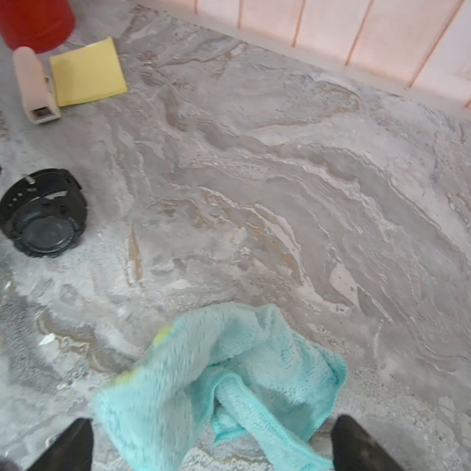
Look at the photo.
(1) How far forward of the tool tip is the teal cloth @ (220, 369), along the tool axis?
Solution: 0.095 m
(2) Within 0.027 m, is the end effector aimed at the teal cloth @ (220, 369)? (yes/no)
Solution: no
